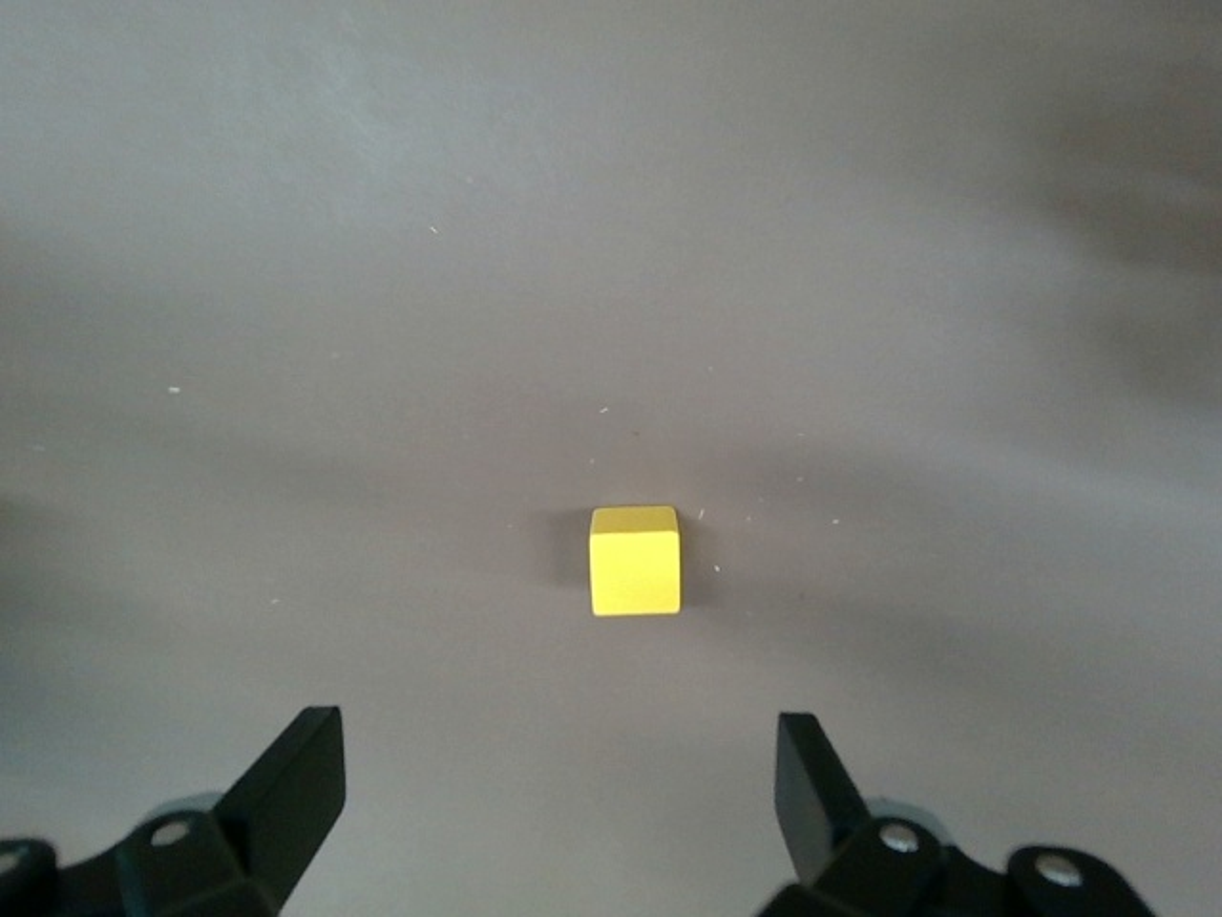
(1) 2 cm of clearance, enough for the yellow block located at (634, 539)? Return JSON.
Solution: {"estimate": false}
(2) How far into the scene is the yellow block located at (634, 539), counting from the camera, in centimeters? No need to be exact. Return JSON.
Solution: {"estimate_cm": 41}
